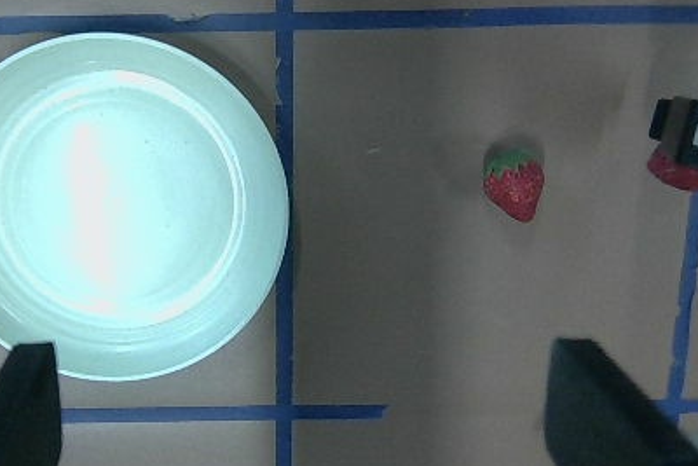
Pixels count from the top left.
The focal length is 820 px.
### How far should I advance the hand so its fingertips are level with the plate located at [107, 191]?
~301 millimeters

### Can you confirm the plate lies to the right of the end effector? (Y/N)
N

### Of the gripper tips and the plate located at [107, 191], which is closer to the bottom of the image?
the gripper tips

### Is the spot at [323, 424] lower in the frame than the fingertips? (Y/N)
Y

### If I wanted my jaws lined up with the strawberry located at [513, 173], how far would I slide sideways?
right: 128 millimeters

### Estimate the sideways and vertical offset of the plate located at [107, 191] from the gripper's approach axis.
left: 95 millimeters / down: 39 millimeters

